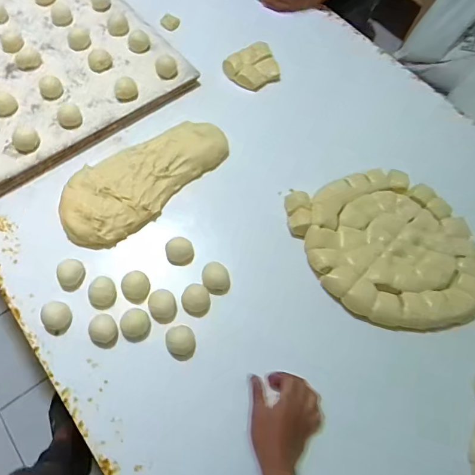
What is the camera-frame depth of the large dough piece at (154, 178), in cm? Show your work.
Opposite edges: (62, 228), (221, 130)
Physical size across the line of sight: about 36.0 cm
Apparent size = sqrt((221 - 62)^2 + (228 - 130)^2) = 187 px
Focal length: about 400 px
Depth = focal length * physical size / apparent size = 400 * 36.0 / 187 = 77.0 cm
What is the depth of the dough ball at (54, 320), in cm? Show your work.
Opposite edges: (55, 301), (55, 335)
Physical size across the line of sight: about 5.9 cm
Apparent size = 335 - 301 = 34 px
Depth = focal length * physical size / apparent size = 400 * 5.9 / 34 = 69.4 cm
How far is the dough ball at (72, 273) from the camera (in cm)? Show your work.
Opposite edges: (70, 258), (70, 291)
Physical size across the line of sight: about 5.7 cm
Apparent size = 291 - 258 = 33 px
Depth = focal length * physical size / apparent size = 400 * 5.7 / 33 = 69.1 cm
